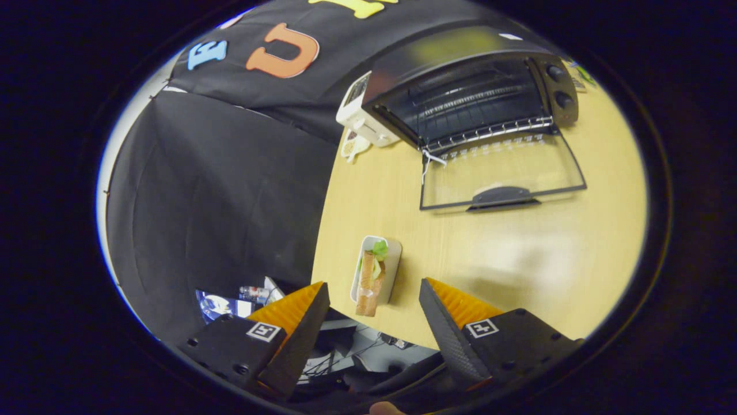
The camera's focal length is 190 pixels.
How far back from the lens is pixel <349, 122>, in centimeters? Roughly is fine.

36 cm from the camera.

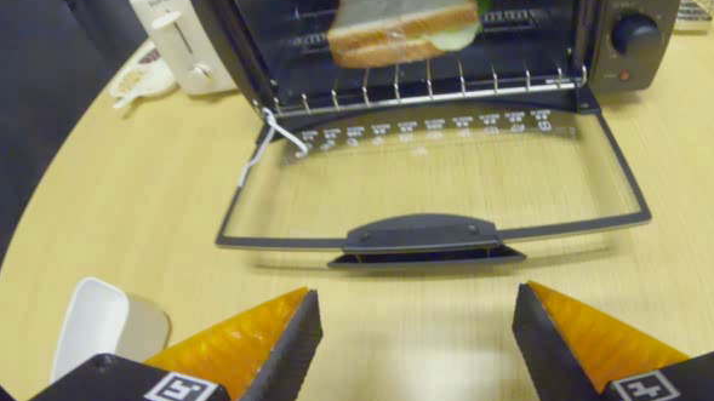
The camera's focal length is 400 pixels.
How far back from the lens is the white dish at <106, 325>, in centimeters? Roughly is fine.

27 cm from the camera.

